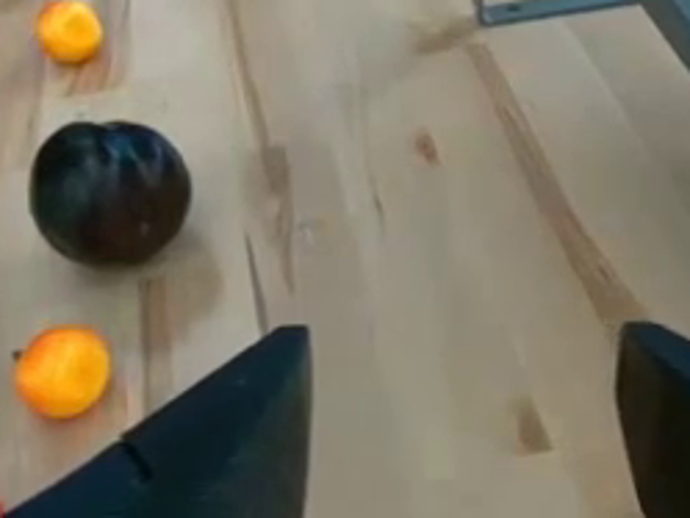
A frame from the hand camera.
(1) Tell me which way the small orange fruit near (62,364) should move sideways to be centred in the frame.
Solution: Right
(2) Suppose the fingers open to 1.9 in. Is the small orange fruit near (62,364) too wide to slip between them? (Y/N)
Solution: N
